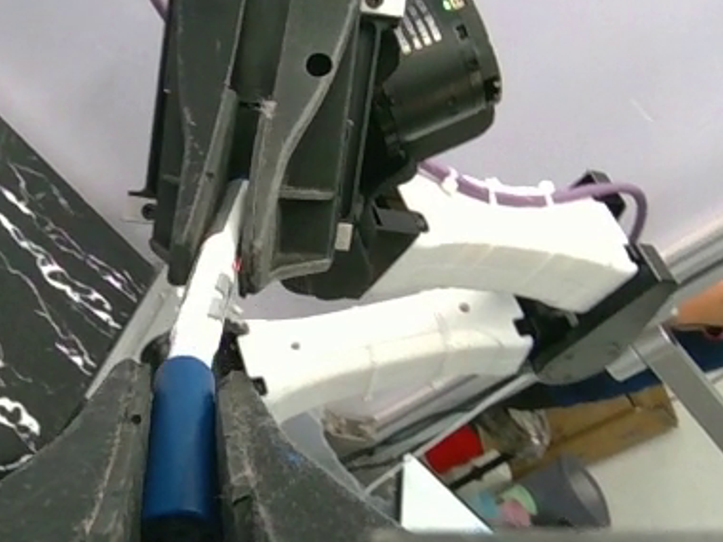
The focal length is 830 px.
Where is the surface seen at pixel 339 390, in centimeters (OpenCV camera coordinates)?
(-1.7, 8.1, 56.5)

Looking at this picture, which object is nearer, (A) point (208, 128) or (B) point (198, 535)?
(B) point (198, 535)

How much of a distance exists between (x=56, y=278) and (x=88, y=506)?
25.15 inches

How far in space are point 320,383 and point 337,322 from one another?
0.146 feet

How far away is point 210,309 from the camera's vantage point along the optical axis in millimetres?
163

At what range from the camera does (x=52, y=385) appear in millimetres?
600

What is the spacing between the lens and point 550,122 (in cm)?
74.8

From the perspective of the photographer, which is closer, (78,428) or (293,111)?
(78,428)

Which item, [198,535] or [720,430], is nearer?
[198,535]

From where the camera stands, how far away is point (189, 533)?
111 millimetres

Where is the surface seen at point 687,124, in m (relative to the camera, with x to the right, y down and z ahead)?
(0.262, -0.120, 0.743)

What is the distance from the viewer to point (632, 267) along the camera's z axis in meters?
0.536

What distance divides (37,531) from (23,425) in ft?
1.758

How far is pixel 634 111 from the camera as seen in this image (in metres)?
0.739

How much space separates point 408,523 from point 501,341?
38.5 cm

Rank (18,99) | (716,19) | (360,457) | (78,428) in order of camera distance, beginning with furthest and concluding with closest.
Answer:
(360,457)
(18,99)
(716,19)
(78,428)

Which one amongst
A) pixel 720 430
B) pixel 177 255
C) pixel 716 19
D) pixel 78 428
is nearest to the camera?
pixel 78 428

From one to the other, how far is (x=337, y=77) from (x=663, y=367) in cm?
63.0

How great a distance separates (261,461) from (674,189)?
73.3 cm

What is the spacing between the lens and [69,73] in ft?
2.474

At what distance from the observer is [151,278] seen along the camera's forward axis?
790 millimetres

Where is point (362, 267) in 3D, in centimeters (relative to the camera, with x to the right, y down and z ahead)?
(-0.1, -0.2, 40.6)

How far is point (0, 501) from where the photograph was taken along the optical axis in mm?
79
